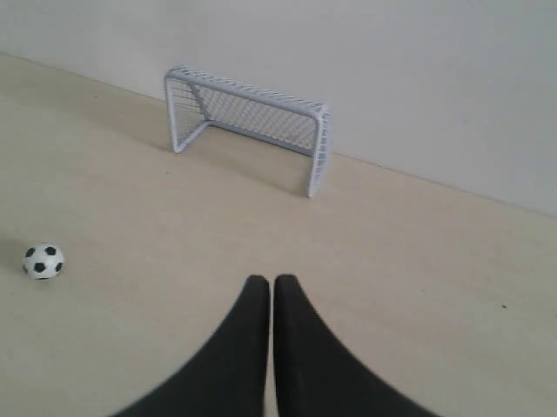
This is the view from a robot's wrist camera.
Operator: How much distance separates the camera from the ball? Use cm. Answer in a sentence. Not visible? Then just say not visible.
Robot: It's 41 cm away.
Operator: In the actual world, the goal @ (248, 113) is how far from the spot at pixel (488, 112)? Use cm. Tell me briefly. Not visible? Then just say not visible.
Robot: Looks like 30 cm.
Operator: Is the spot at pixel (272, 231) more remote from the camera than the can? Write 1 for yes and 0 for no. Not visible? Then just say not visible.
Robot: not visible
